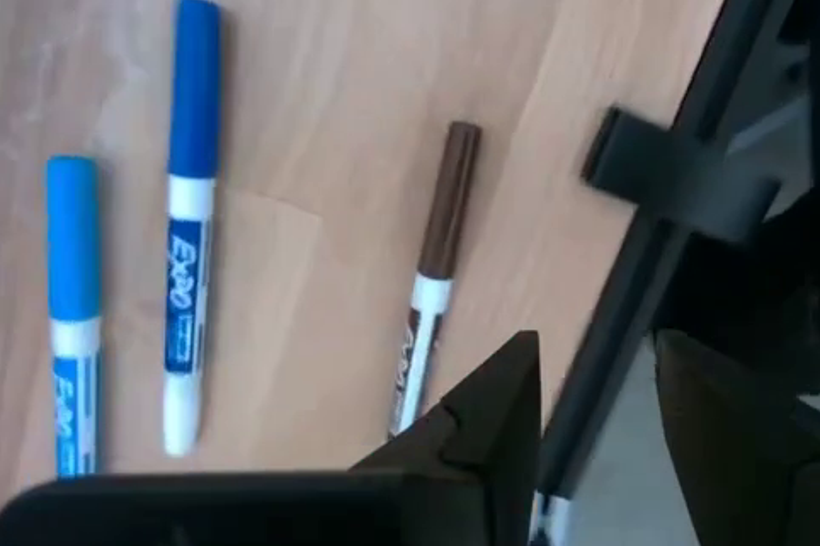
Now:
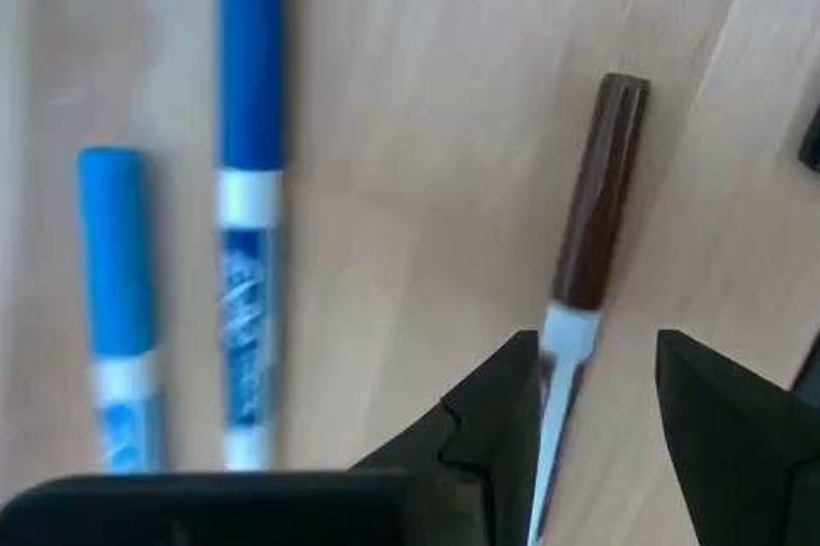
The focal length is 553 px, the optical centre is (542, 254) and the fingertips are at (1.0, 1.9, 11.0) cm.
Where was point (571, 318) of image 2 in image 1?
[432, 285]
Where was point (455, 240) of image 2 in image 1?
[346, 231]
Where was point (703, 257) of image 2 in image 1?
[522, 241]
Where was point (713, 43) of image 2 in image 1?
[524, 105]
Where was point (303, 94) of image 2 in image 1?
[233, 123]
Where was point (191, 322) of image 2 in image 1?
[131, 294]
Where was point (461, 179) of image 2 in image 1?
[351, 188]
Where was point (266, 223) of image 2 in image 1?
[204, 217]
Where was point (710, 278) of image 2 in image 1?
[527, 254]
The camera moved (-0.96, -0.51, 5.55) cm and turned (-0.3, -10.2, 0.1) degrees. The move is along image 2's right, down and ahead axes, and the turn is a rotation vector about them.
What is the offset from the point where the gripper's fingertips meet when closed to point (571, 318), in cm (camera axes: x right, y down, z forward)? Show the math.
In image 1: (432, 285)
Lens distortion: small
Corrected for the turn = (432, 285) rotated by (0.3, 10.2, -0.1) degrees = (532, 282)
Disparity in x = 532 - 571 = -39 px
Pixels from centre = 532 - 542 = -10 px
Depth = (focal length · move right - pixels from centre · move ahead) / disparity = (553 · (-0.96) - (-10) · 5.55) / (-39) = (-530.88 - (-55.5)) / (-39) = -475.38 / (-39) = 12.2 cm
Right of the camera = (x - centre x) · depth / focal length = (571 - 542) · 12.2 / 553 = 0.6 cm
Down from the camera = (y - centre y) · depth / focal length = (318 - 254) · 12.2 / 553 = 1.4 cm
From the fingertips = (right, down, depth) - fingertips = (0.6, 1.4, 12.2) - (1.0, 1.9, 11.0) = (-0.4, -0.5, 1.2) cm
Between the fingers? maybe
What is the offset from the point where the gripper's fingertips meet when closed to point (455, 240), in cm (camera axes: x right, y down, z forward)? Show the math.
In image 1: (346, 231)
Lens distortion: small
Corrected for the turn = (346, 231) rotated by (0.3, 10.2, -0.1) degrees = (451, 229)
Disparity in y = 229 - 240 = -11 px
Pixels from centre = 229 - 254 = -25 px
Depth = (focal length · move down - pixels from centre · move ahead) / disparity = (553 · (-0.51) - (-25) · 5.55) / (-11) = (-282.03 - (-138.75)) / (-11) = -143.28 / (-11) = 13.0 cm
Right of the camera = (x - centre x) · depth / focal length = (455 - 542) · 13.0 / 553 = -2.0 cm
Down from the camera = (y - centre y) · depth / focal length = (240 - 254) · 13.0 / 553 = -0.3 cm
From the fingertips = (right, down, depth) - fingertips = (-2.0, -0.3, 13.0) - (1.0, 1.9, 11.0) = (-3.0, -2.2, 2.0) cm
Between the fingers? no
